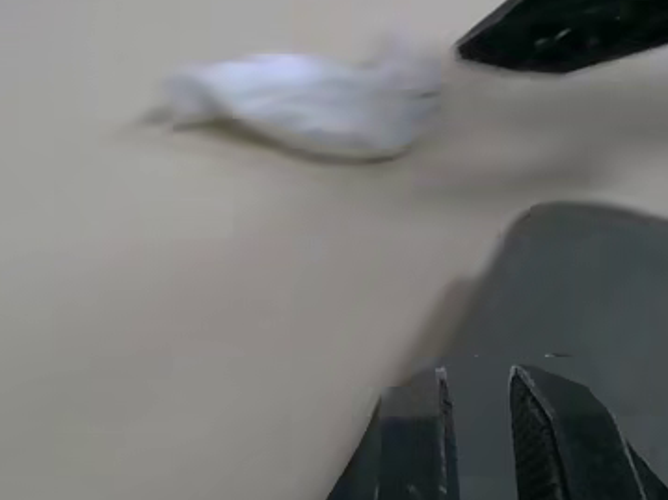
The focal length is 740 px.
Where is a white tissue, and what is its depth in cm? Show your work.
Position in the image: (322, 108)
Edges: (172, 119), (439, 96)
Span in pixels = sqrt((439 - 172)^2 + (119 - 96)^2) = 268 px
Real span ≈ 10.0 cm
Distance = focal length * real span / span in pixels = 740 * 10.0 / 268 = 27.6 cm
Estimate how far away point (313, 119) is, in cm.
25.9
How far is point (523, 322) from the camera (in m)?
0.167
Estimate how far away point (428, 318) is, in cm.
19.7
